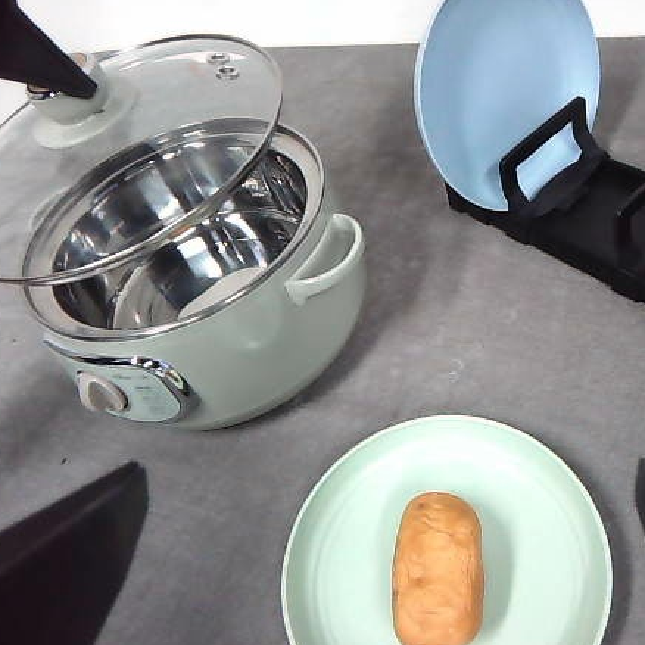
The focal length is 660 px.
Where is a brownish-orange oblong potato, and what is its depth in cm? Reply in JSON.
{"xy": [438, 572], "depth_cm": 37.2}
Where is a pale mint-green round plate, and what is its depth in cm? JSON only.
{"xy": [351, 561], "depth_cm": 43.4}
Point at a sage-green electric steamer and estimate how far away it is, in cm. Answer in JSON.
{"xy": [224, 354], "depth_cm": 45.3}
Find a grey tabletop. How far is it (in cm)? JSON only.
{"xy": [497, 340], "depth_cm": 53.0}
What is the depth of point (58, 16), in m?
1.036
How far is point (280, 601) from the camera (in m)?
0.438
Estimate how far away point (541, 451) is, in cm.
43.6
